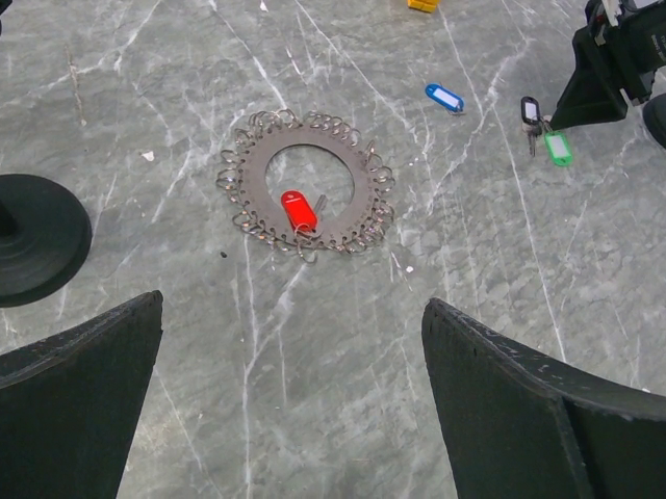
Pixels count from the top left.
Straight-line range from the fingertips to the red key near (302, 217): 258 mm.
